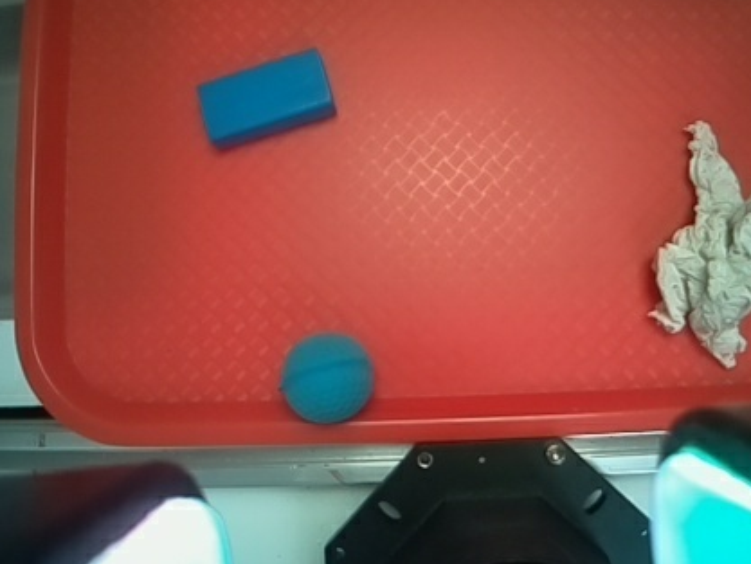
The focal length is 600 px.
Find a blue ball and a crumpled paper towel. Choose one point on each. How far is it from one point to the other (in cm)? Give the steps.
Blue ball: at (328, 377), depth ~ 26.5 cm
Crumpled paper towel: at (719, 253), depth ~ 27.8 cm
Gap in the image plane ~ 19.0 cm
Depth gap = 27.8 - 26.5 = 1.3 cm
Straight-line distance = sqrt(gap in the image plane**2 + depth gap**2) = sqrt(19.0**2 + 1.3**2) = 19.0 cm
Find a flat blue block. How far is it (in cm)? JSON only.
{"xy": [269, 96], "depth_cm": 29.2}
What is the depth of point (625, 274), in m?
0.30
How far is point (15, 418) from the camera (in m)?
0.29
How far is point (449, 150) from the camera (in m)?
0.30
